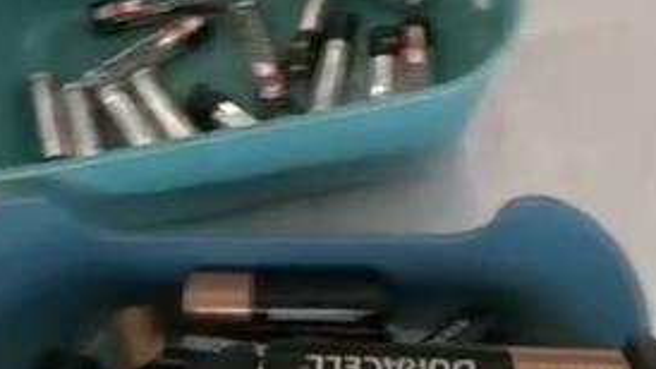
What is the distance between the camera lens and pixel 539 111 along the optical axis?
0.822 ft

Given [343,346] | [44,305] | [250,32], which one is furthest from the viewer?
[250,32]

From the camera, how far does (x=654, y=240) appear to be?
0.749ft

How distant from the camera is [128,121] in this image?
0.242 meters

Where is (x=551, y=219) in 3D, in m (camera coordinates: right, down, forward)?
(0.049, 0.008, 0.168)

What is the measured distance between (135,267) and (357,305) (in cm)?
5.7

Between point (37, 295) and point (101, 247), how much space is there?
2.0 centimetres

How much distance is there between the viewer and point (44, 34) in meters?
0.256

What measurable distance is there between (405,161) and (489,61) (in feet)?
0.139

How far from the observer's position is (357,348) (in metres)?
0.101

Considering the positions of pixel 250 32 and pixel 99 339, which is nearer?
pixel 99 339

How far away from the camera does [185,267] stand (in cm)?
19.8

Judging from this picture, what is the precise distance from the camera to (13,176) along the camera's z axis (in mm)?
173

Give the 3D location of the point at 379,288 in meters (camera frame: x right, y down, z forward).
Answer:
(0.013, 0.027, 0.194)

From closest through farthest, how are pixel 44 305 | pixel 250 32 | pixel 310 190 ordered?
pixel 44 305 → pixel 310 190 → pixel 250 32

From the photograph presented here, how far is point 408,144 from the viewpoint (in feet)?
0.650

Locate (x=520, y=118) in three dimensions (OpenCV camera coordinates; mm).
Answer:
(62, -21, 250)

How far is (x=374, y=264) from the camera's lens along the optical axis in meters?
0.194

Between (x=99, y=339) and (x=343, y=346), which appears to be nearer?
(x=343, y=346)

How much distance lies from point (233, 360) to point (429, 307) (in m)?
0.113

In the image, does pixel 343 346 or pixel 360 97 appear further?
pixel 360 97

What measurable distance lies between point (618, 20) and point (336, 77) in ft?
0.336

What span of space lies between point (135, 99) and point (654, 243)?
0.164 m
